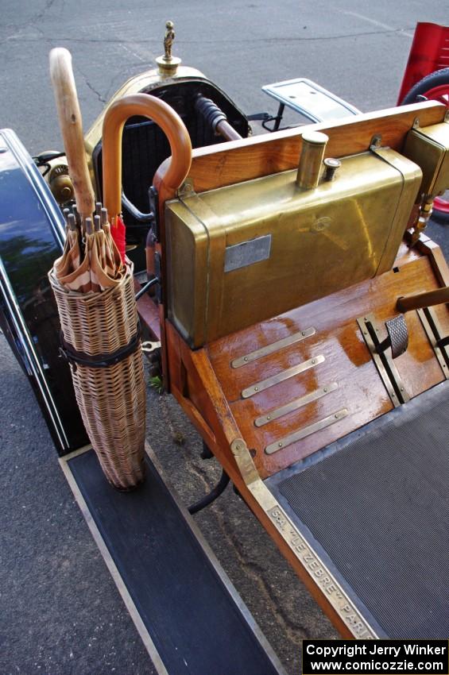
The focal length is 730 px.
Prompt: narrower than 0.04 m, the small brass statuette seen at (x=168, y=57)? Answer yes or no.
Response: no

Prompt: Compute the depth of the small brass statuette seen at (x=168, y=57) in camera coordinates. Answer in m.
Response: 1.94 m, roughly.

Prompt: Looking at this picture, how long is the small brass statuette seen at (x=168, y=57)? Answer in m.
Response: Somewhere around 0.15 m.

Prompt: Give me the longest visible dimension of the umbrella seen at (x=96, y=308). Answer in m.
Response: Somewhere around 0.81 m.

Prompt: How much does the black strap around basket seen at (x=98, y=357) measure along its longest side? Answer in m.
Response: I'd say 0.15 m.

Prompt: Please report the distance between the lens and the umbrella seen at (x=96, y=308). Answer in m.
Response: It's roughly 1.29 m from the lens.

